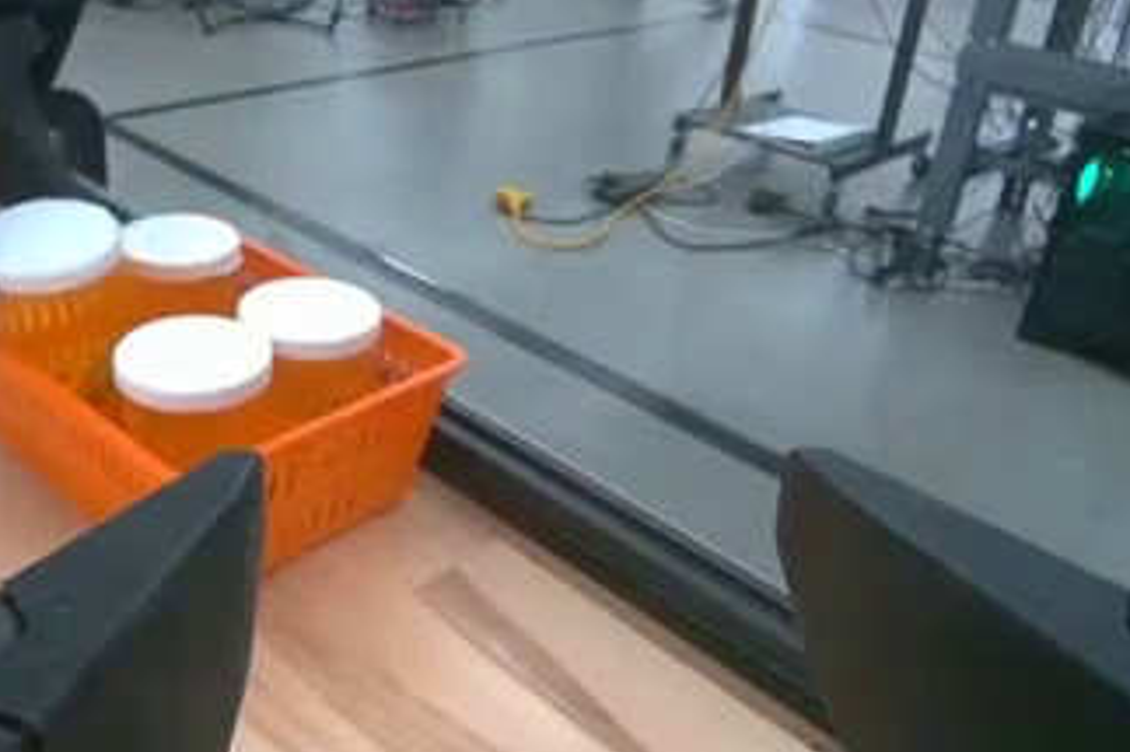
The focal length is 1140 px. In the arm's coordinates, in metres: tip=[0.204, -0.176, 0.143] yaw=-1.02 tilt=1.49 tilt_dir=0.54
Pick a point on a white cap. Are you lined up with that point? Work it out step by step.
White cap: pixel (316, 313)
Where the gripper would land if lowered straight down: below the image
Error right in the image: about -0.031 m
Error up in the image: about 0.234 m
Image right, in the arm's axes = (cos(yaw), sin(yaw)) = (cos(-1.02), sin(-1.02)) = (0.523, -0.852)
Image up, in the arm's axes = (-sin(yaw), cos(yaw)) = (0.852, 0.523)
Move = error right * image right + error up * image up = -0.031 * (0.523, -0.852) + 0.234 * (0.852, 0.523) = (0.183, 0.149) m
Goal = tip + move = (0.204, -0.176) + (0.183, 0.149) = (0.387, -0.027) m
Distance to move = sqrt(0.183^2 + 0.149^2) = 0.236 m
Lined up (within 0.02 m)? 0.236 >= 0.02, so no
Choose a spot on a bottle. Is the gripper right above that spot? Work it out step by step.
Bottle: pixel (190, 362)
Where the gripper would land if lowered straight down: below the image
Error right in the image: about -0.064 m
Error up in the image: about 0.198 m
Image right, in the arm's axes = (cos(yaw), sin(yaw)) = (cos(-1.02), sin(-1.02)) = (0.523, -0.852)
Image up, in the arm's axes = (-sin(yaw), cos(yaw)) = (0.852, 0.523)
Move = error right * image right + error up * image up = -0.064 * (0.523, -0.852) + 0.198 * (0.852, 0.523) = (0.135, 0.158) m
Goal = tip + move = (0.204, -0.176) + (0.135, 0.158) = (0.339, -0.018) m
Distance to move = sqrt(0.135^2 + 0.158^2) = 0.208 m
Lined up (within 0.02 m)? 0.208 >= 0.02, so no
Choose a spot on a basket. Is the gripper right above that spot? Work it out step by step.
Basket: pixel (348, 459)
Where the gripper would land if lowered straight down: below the image
Error right in the image: about -0.016 m
Error up in the image: about 0.197 m
Image right, in the arm's axes = (cos(yaw), sin(yaw)) = (cos(-1.02), sin(-1.02)) = (0.523, -0.852)
Image up, in the arm's axes = (-sin(yaw), cos(yaw)) = (0.852, 0.523)
Move = error right * image right + error up * image up = -0.016 * (0.523, -0.852) + 0.197 * (0.852, 0.523) = (0.159, 0.117) m
Goal = tip + move = (0.204, -0.176) + (0.159, 0.117) = (0.363, -0.059) m
Distance to move = sqrt(0.159^2 + 0.117^2) = 0.197 m
Lined up (within 0.02 m)? 0.197 >= 0.02, so no
